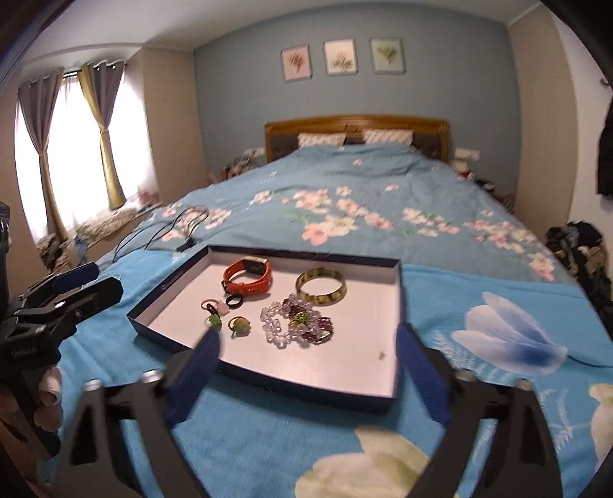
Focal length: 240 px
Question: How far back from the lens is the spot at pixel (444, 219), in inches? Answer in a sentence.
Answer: In camera coordinates, the spot at pixel (444, 219) has a depth of 27.7 in.

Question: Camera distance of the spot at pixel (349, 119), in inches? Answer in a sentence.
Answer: From the lens, the spot at pixel (349, 119) is about 73.2 in away.

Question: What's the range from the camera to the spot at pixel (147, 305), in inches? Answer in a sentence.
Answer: Along the camera's viewing axis, the spot at pixel (147, 305) is 10.0 in out.

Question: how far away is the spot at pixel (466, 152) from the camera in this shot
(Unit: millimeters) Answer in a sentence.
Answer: From where the picture was taken, the spot at pixel (466, 152) is about 1674 mm away.

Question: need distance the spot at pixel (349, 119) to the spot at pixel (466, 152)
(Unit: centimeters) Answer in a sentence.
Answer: distance from the spot at pixel (349, 119) to the spot at pixel (466, 152) is roughly 117.1 cm

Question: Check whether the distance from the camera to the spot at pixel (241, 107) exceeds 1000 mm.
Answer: Yes.

